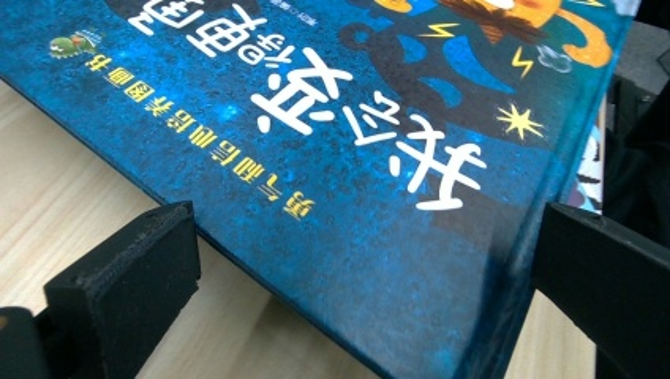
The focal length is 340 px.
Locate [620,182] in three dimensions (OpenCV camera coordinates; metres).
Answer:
(0.236, -0.006, 0.281)

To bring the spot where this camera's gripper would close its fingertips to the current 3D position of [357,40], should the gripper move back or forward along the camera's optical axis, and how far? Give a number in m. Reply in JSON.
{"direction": "forward", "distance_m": 0.034}

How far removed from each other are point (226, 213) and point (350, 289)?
37 millimetres

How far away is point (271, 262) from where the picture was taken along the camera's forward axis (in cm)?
8.4

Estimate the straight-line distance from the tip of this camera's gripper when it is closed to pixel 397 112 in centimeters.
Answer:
3.7

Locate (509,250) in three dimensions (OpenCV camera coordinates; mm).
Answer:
(47, 16, 92)

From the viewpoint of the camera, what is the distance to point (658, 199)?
0.852 ft

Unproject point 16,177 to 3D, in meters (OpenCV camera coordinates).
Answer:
(-0.128, -0.005, 0.137)

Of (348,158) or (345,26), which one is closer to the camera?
(348,158)

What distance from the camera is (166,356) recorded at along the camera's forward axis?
116 millimetres

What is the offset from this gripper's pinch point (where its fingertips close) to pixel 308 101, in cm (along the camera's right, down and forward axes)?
(-1.9, -3.8, 0.4)

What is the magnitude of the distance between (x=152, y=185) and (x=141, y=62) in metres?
0.056

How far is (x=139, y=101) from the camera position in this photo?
0.107 m

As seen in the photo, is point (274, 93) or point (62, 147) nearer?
point (274, 93)

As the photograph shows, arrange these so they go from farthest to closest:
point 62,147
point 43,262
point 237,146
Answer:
point 62,147 > point 43,262 > point 237,146

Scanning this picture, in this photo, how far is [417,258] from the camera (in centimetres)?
8.8

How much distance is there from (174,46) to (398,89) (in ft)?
0.283

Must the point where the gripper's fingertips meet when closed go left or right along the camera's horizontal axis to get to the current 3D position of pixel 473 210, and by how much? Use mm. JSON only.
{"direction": "right", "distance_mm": 30}

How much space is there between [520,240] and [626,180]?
0.876 feet

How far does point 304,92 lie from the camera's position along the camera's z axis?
12.1 cm

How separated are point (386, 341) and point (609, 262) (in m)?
0.048

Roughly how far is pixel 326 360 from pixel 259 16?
144mm

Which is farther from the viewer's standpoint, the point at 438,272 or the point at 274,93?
the point at 274,93

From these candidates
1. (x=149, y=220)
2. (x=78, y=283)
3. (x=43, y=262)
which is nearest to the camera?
(x=78, y=283)

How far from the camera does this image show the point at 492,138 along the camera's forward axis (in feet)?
0.383

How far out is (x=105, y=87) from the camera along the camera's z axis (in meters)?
0.110

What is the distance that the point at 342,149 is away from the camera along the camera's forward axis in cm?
10.5
